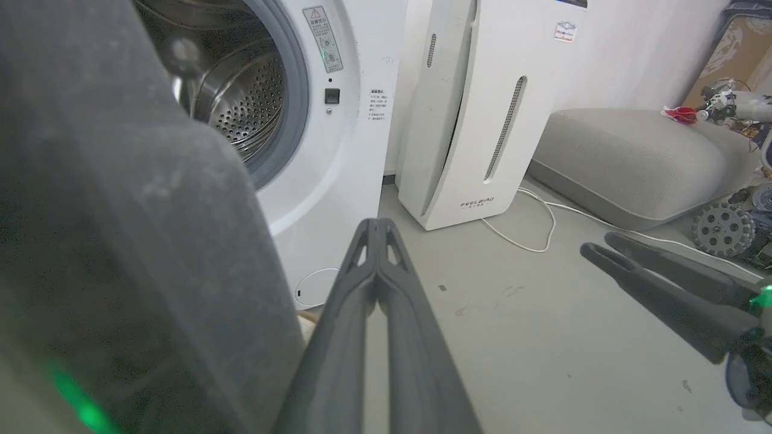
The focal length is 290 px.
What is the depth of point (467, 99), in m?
0.721
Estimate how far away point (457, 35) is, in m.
0.707
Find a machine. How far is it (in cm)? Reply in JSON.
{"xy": [499, 46], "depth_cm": 67.8}
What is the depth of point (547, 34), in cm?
71.7
